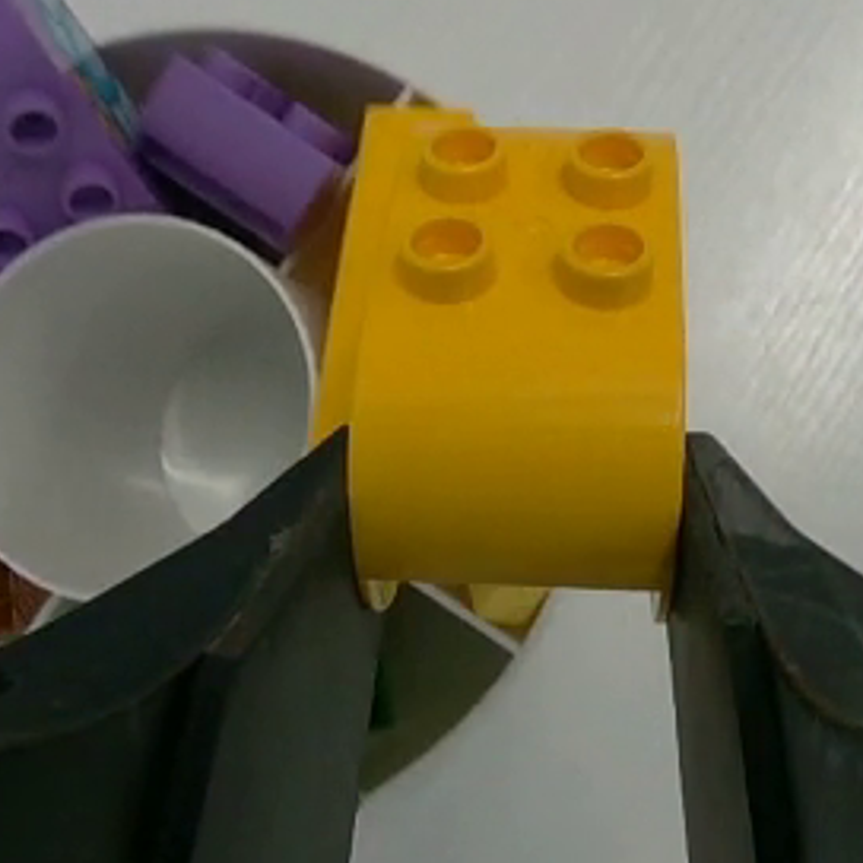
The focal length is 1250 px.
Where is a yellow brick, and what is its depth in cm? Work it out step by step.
Location: (509, 353)
Opposite edges: (328, 340), (683, 357)
Apparent span = sqrt((683 - 328)^2 + (357 - 340)^2) = 355 px
Physical span: about 3.6 cm
Distance = focal length * physical span / apparent span = 1250 * 3.6 / 355 = 12.7 cm
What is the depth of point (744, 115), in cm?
31.7
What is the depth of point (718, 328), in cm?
30.8
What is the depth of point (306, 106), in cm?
22.8
